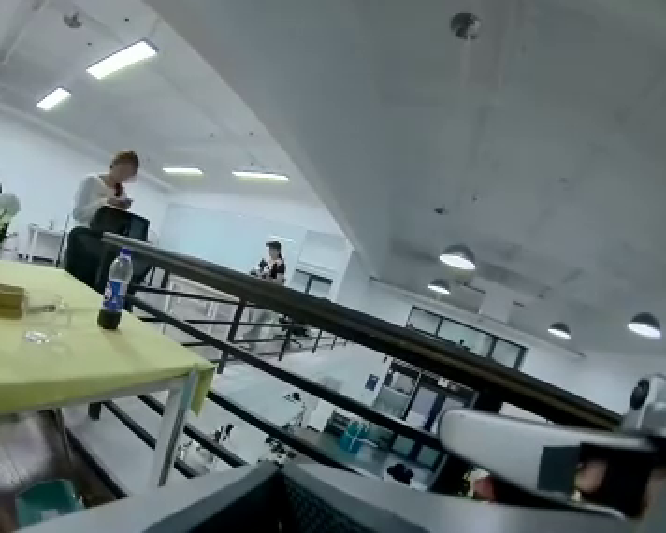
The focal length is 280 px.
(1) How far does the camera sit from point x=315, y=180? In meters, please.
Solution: 2.971 m
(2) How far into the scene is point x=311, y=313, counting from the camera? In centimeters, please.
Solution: 74.0 cm
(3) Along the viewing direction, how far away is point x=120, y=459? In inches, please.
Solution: 31.1 in
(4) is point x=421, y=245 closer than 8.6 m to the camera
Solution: Yes
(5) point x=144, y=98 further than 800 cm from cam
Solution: No
